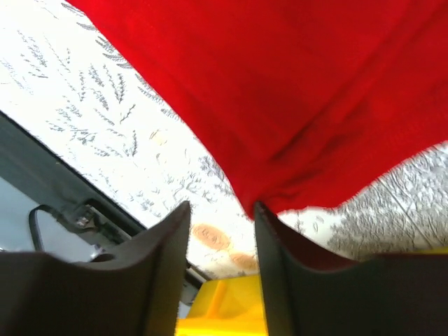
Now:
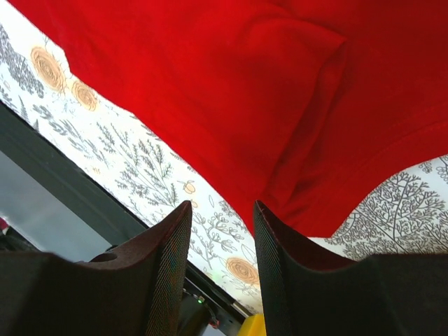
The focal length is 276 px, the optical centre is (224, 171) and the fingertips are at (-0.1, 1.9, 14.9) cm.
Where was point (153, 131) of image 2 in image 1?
[120, 53]
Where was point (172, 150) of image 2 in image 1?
[145, 82]
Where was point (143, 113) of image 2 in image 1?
[107, 18]
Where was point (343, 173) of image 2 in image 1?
[382, 133]
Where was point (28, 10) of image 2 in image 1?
out of view
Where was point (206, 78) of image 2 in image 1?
out of view
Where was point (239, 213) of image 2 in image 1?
[226, 177]
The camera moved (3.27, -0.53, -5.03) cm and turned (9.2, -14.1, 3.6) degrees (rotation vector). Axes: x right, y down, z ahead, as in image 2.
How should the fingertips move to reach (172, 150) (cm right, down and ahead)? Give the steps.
Match in image 1: (145, 82)
Lens distortion: small
Corrected for the turn = (145, 82) rotated by (-9.2, 14.1, -3.6) degrees = (213, 134)
Shift in x = 213 - 172 = 41 px
Pixels from centre = 213 - 224 = -11 px
Depth = (focal length * move right - pixels from centre * move ahead) / shift = (276 * 3.27 - (-11) * (-5.03)) / 41 = (902.52 - 55.33) / 41 = 847.19 / 41 = 20.7 cm
Right of the camera = (x - centre x) * depth / focal length = (172 - 224) * 20.7 / 276 = -3.9 cm
Down from the camera = (y - centre y) * depth / focal length = (150 - 171) * 20.7 / 276 = -1.6 cm
From the fingertips = (right, down, depth) - fingertips = (-3.9, -1.6, 20.7) - (-0.1, 1.9, 14.9) = (-3.8, -3.5, 5.8) cm
Is that point where the fingertips would close? no
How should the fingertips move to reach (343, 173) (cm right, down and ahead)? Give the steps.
Match in image 1: (382, 133)
Lens distortion: small
Corrected for the turn = (382, 133) rotated by (-9.2, 14.1, -3.6) degrees = (484, 161)
Shift in x = 484 - 343 = 141 px
Pixels from centre = 484 - 224 = 260 px
Depth = (focal length * move right - pixels from centre * move ahead) / shift = (276 * 3.27 - 260 * (-5.03)) / 141 = (902.52 - (-1307.8)) / 141 = 2210.32 / 141 = 15.7 cm
Right of the camera = (x - centre x) * depth / focal length = (343 - 224) * 15.7 / 276 = 6.8 cm
Down from the camera = (y - centre y) * depth / focal length = (173 - 171) * 15.7 / 276 = 0.1 cm
From the fingertips = (right, down, depth) - fingertips = (6.8, 0.1, 15.7) - (-0.1, 1.9, 14.9) = (6.9, -1.8, 0.8) cm
Is that point where the fingertips would close? no
